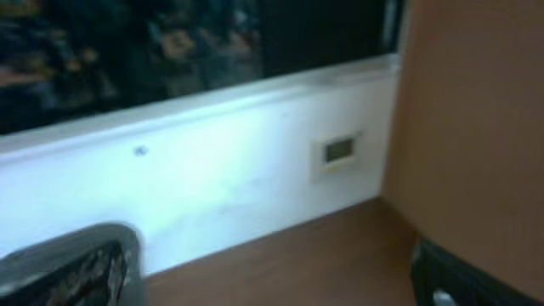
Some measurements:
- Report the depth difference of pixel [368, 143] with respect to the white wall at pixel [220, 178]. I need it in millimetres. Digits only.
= 103
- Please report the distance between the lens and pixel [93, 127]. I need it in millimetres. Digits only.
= 458
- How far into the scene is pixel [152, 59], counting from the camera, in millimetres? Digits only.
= 472
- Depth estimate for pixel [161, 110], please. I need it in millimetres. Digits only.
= 489
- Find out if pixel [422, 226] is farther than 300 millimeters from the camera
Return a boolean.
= True
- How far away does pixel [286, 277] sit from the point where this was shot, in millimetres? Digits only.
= 622
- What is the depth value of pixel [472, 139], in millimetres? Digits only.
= 504
